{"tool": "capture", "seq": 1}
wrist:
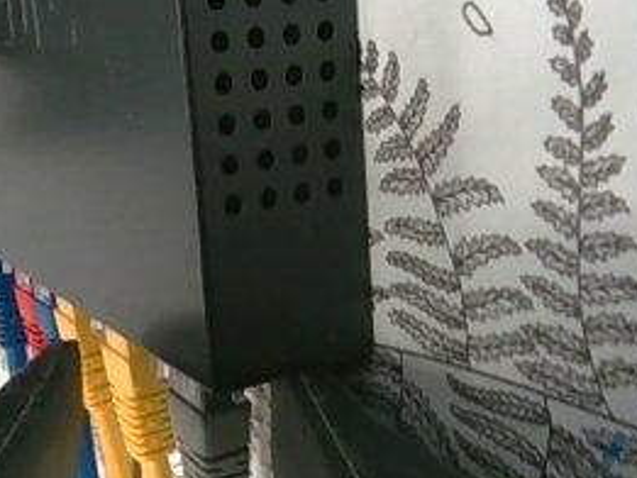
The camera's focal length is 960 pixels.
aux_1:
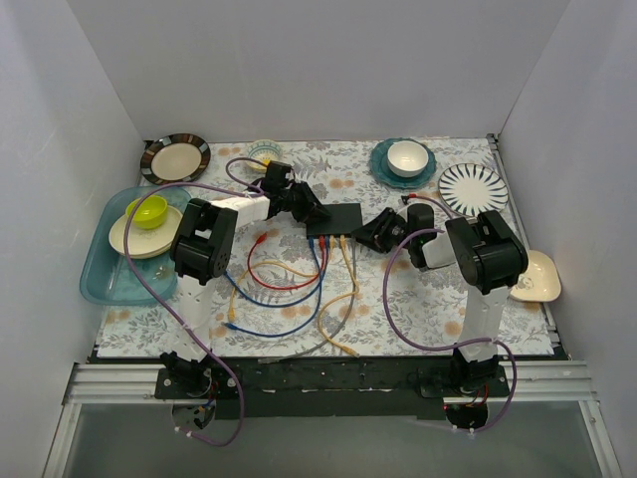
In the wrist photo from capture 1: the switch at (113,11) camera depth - 12.7 cm
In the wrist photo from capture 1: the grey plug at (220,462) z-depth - 15.1 cm
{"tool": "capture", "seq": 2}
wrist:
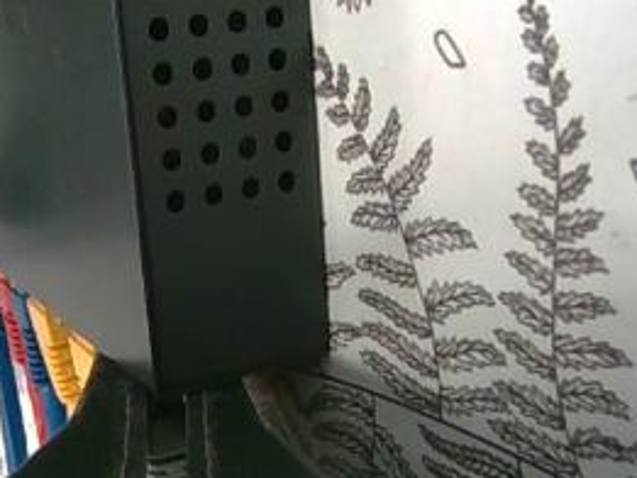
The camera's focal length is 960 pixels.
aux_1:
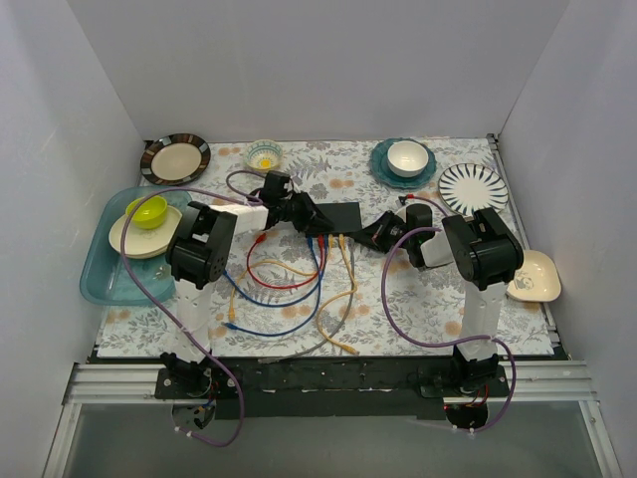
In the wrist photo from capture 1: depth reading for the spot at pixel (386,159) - 12.5 cm
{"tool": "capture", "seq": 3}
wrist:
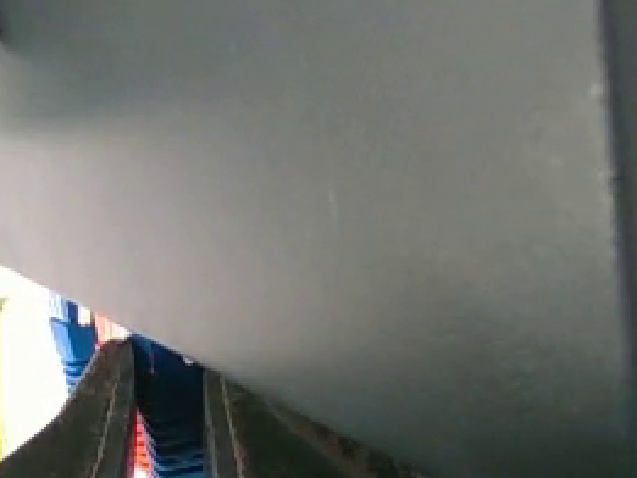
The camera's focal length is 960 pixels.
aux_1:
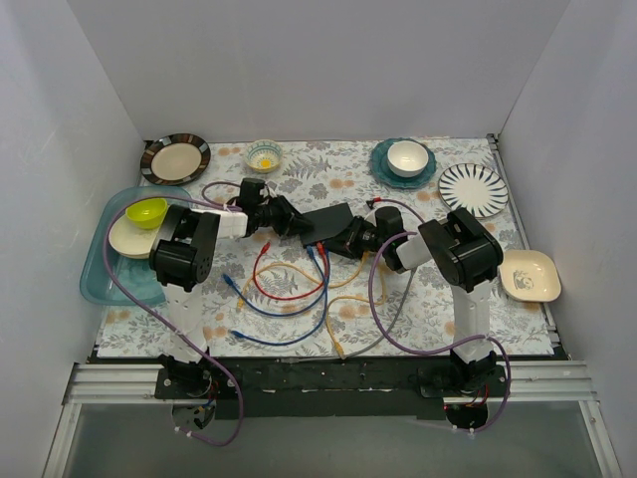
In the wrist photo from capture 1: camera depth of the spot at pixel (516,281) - 11.0 cm
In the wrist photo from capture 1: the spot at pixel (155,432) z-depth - 17.9 cm
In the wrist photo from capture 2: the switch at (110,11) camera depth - 10.6 cm
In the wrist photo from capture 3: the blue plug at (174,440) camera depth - 12.9 cm
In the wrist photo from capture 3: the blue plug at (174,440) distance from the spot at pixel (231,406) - 2.1 cm
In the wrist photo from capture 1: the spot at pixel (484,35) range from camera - 10.7 cm
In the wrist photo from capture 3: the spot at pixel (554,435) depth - 6.3 cm
